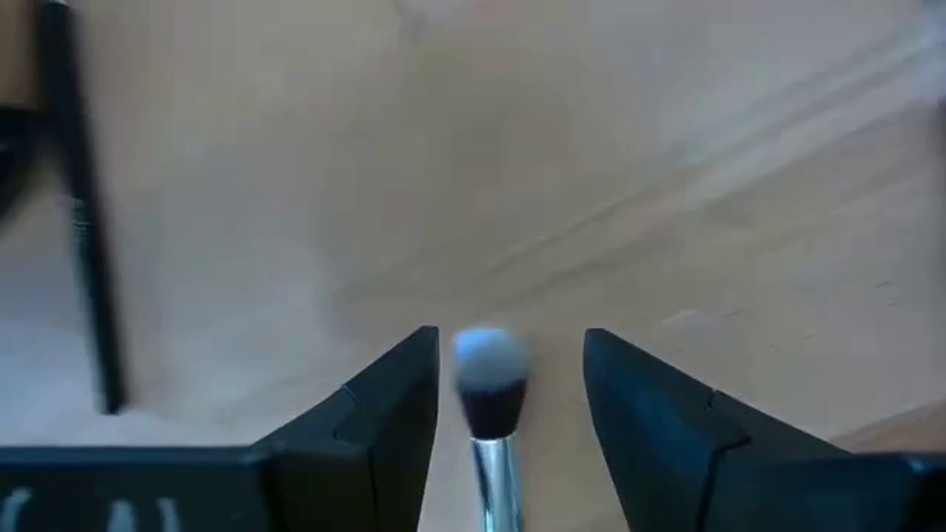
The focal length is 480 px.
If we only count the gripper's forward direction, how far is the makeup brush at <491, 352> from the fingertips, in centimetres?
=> 0.8 centimetres
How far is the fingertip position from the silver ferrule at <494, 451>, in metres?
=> 0.031 metres
